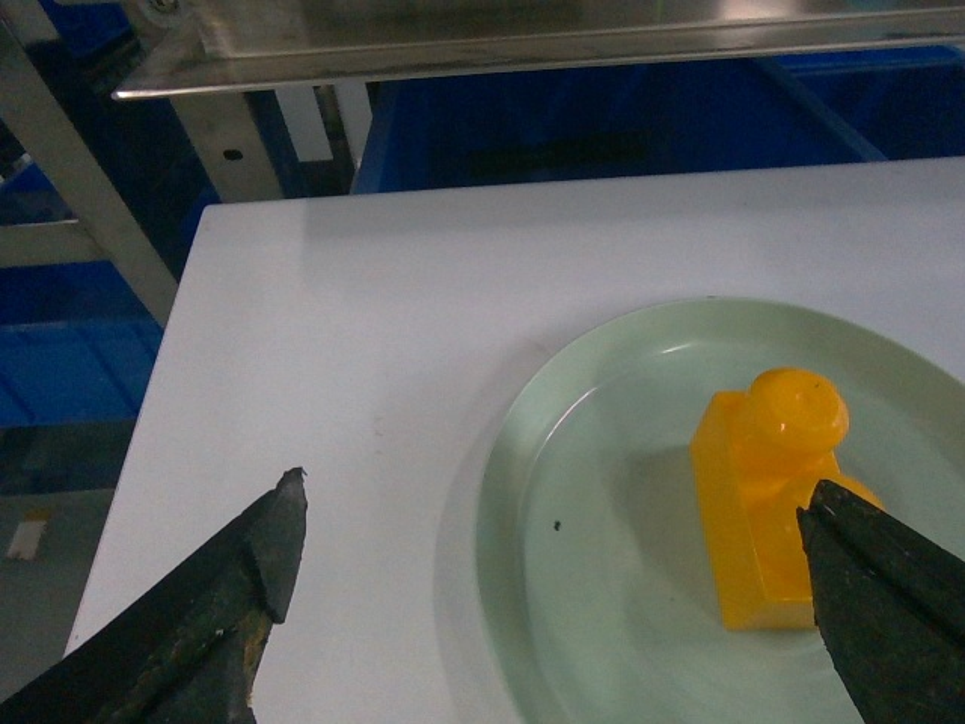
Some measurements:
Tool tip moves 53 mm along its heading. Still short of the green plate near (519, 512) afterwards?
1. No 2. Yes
2.
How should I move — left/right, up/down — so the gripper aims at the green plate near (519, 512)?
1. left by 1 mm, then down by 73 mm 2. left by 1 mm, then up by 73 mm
1.
